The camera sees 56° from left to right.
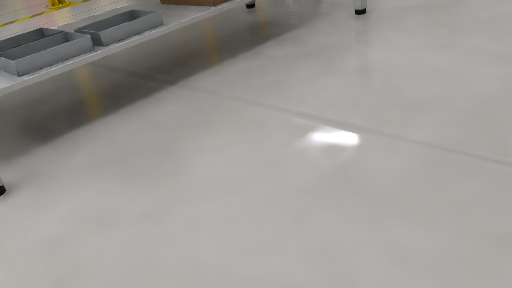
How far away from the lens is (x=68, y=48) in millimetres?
1199

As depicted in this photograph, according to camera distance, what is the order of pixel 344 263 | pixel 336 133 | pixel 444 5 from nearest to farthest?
pixel 344 263 → pixel 336 133 → pixel 444 5

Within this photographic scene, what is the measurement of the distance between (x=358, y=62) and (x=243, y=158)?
0.58 m

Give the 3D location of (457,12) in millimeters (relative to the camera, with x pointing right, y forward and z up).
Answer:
(704, 1692, 460)

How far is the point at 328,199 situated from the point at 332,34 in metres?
0.99

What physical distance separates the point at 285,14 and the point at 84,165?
1.24 m

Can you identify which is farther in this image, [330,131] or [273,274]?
[330,131]

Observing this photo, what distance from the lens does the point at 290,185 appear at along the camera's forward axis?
2.965ft

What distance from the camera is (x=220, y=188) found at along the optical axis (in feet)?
3.06

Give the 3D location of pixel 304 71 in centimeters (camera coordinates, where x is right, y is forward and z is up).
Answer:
(14.2, 142.3, 21.3)

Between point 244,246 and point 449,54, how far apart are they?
909mm

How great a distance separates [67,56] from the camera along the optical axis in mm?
1202

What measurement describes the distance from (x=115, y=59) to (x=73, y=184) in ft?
3.09

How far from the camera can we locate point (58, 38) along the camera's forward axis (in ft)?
4.30

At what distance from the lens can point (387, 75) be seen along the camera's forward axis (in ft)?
4.25

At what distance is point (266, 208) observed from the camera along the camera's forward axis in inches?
33.53

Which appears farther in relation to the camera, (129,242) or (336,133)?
(336,133)

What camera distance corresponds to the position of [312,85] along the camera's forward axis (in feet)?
4.32

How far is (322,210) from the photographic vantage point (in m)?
0.82

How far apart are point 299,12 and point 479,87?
3.506 ft

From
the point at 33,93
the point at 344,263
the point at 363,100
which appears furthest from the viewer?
the point at 33,93

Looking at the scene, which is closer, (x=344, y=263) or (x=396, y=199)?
(x=344, y=263)

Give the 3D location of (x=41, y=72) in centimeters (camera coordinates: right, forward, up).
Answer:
(-50.6, 114.3, 16.9)
